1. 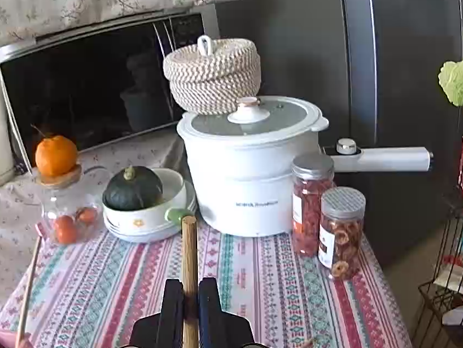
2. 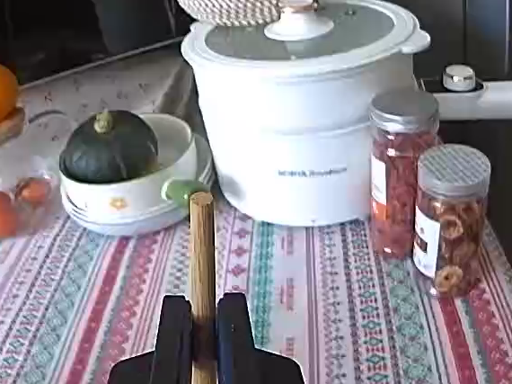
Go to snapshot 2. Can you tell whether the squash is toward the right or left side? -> Left
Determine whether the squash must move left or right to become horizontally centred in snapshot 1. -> Right
